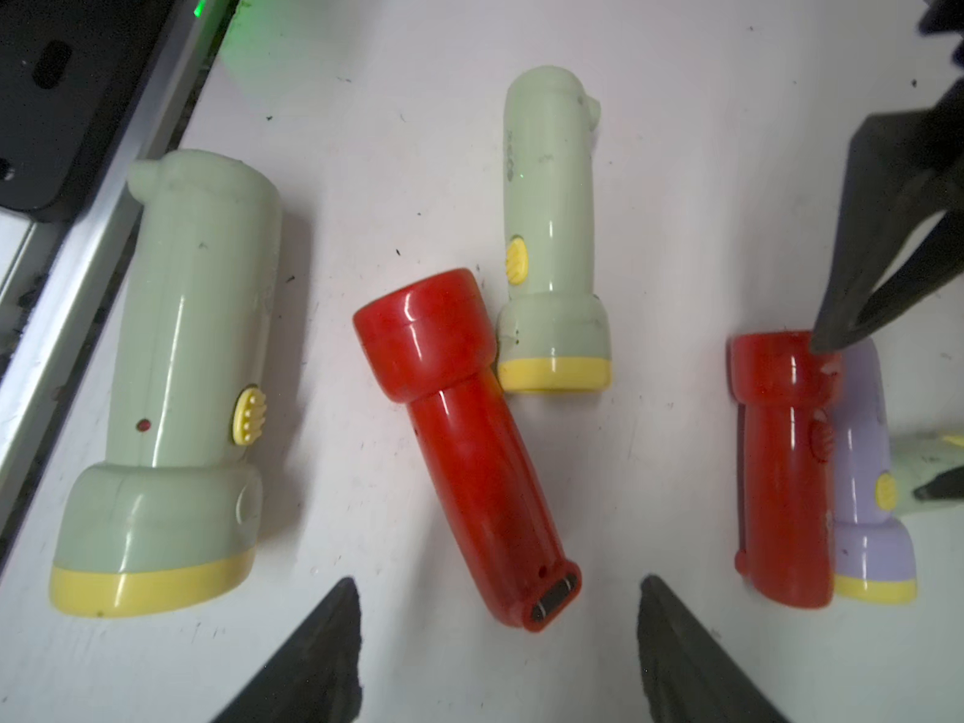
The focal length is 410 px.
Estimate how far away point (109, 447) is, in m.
0.11
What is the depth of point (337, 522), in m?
0.16
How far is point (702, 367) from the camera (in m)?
0.22
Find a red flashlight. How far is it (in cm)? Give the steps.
Pixel: (425, 330)
Edges: (408, 286), (538, 631)
Size in pixels = √((538 - 408)² + (631 - 286)²) = 369 px
Physical size ≈ 11.8 cm
Distance from the camera = focal length × physical size / size in pixels = 410 × 11.8 / 369 = 13.1 cm
